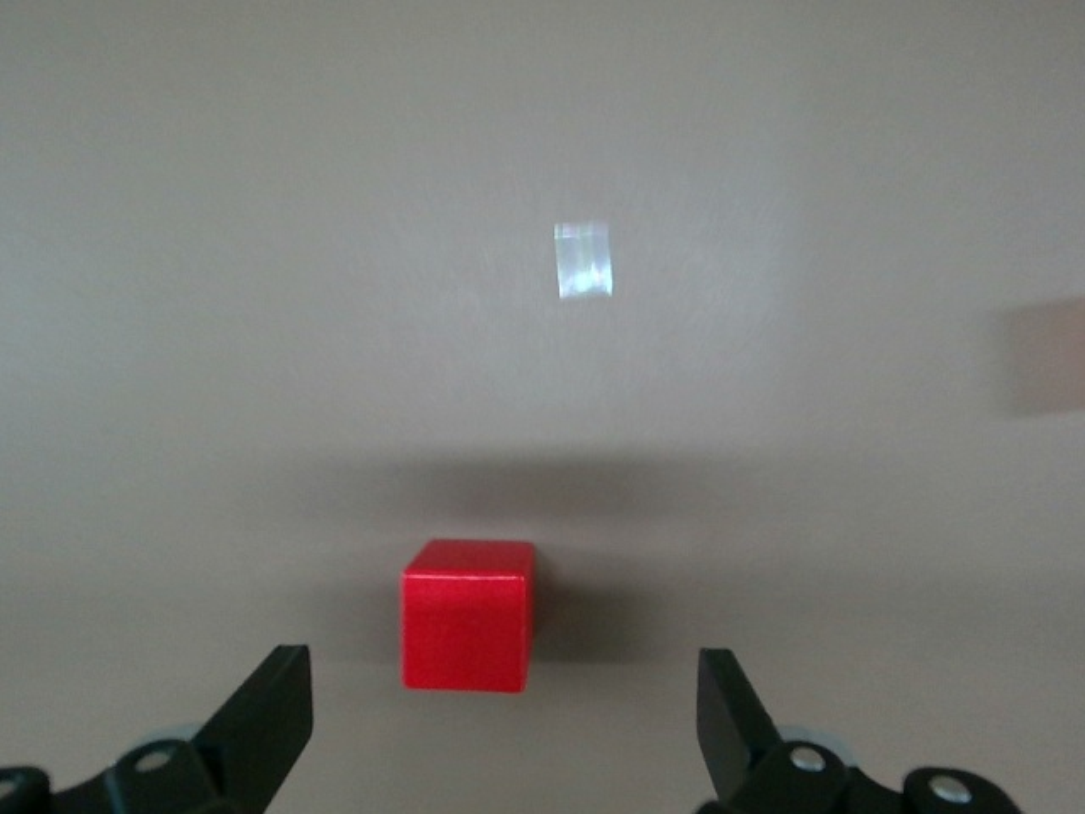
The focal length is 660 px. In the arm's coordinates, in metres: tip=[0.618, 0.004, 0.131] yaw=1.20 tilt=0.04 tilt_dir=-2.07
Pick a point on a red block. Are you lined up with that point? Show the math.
Red block: pixel (465, 585)
Where the gripper would land: (538, 523)
Offset right in the image ≈ -0.026 m
Offset up in the image ≈ -0.012 m
Image right, in the arm's axes = (cos(yaw), sin(yaw)) = (cos(1.20), sin(1.20)) = (0.362, 0.932)
Image up, in the arm's axes = (-sin(yaw), cos(yaw)) = (-0.932, 0.362)
Move = offset right * image right + offset up * image up = -0.026 * (0.362, 0.932) + (-0.012) * (-0.932, 0.362) = (0.002, -0.029) m
New position = tip + move = (0.618, 0.004) + (0.002, -0.029) = (0.620, -0.025) m
Length of the move = sqrt(0.002^2 + (-0.029)^2) = 0.029 m
Lined up (within 0.02 m)? 0.029 >= 0.02, so no
